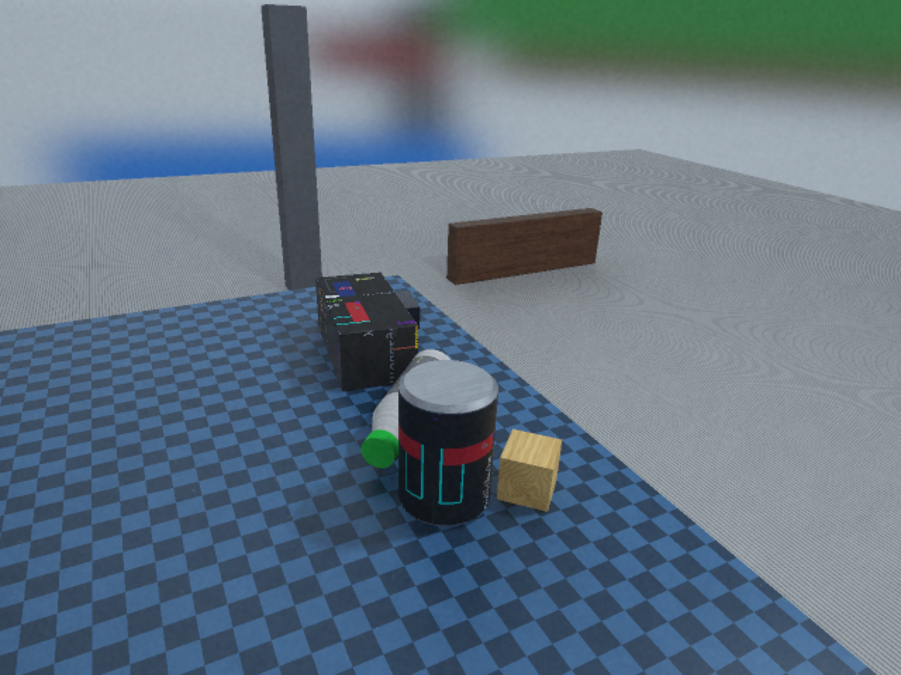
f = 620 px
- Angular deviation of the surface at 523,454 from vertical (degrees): 89°
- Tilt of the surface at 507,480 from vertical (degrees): 0°
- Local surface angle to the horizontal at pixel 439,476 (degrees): 90°
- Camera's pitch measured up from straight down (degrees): 64°
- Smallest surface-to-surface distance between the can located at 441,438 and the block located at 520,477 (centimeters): 0.6 cm
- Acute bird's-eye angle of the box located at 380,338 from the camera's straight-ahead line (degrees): 20°
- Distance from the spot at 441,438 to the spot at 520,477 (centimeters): 9.1 cm
